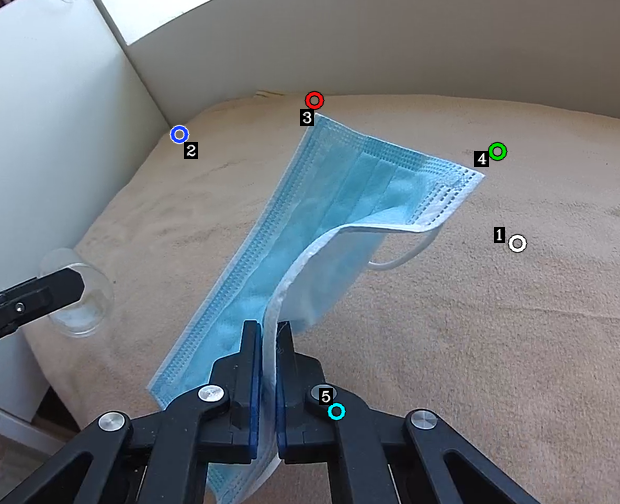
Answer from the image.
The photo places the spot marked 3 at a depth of 36 cm.
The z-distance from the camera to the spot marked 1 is 16 cm.
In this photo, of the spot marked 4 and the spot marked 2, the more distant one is the spot marked 2.
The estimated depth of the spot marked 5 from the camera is 7 cm.
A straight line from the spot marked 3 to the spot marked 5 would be 37 cm long.
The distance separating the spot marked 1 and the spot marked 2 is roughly 46 cm.
